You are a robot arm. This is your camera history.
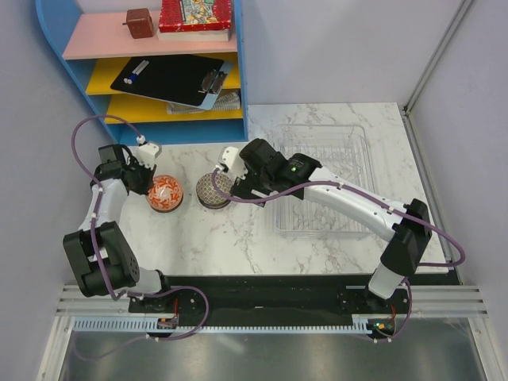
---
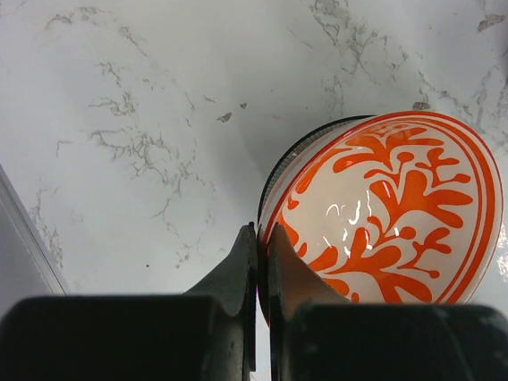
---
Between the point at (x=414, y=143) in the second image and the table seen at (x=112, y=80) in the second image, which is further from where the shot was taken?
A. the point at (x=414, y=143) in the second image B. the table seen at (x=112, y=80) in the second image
B
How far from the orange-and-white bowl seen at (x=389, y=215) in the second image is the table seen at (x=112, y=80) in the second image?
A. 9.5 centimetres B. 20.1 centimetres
B
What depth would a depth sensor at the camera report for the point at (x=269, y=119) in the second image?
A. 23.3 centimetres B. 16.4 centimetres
A
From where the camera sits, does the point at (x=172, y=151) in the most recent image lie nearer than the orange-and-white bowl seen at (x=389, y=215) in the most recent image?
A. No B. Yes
A
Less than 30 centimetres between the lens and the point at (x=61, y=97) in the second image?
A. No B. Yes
B
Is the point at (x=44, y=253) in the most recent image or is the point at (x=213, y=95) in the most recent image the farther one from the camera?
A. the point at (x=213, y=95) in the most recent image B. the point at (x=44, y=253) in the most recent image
B
